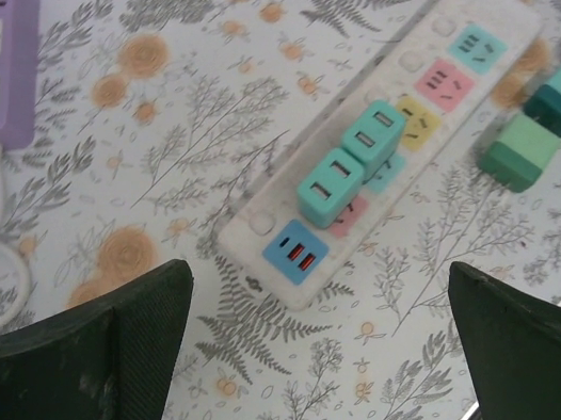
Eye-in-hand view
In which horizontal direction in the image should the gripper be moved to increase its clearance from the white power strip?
Left
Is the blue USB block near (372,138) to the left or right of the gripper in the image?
Right
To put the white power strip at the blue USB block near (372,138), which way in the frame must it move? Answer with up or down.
Down
